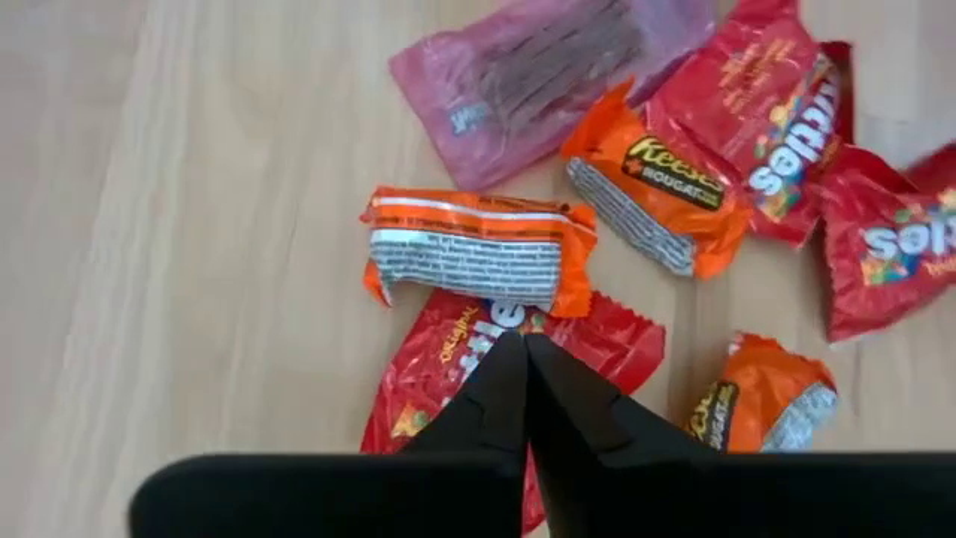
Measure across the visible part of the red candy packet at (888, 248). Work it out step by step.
Physical size ~ 5.6 cm
Opposite edges: (888, 165), (888, 326)
Apparent size = 326 - 165 = 161 px
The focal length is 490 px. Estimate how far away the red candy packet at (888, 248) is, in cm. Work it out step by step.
Depth = focal length * physical size / apparent size = 490 * 5.6 / 161 = 17.0 cm
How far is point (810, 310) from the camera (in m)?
0.17
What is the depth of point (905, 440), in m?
0.17
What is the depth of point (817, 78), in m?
0.17
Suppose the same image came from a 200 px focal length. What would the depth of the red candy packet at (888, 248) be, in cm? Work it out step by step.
Depth = focal length * physical size / apparent size = 200 * 5.6 / 161 = 7.0 cm
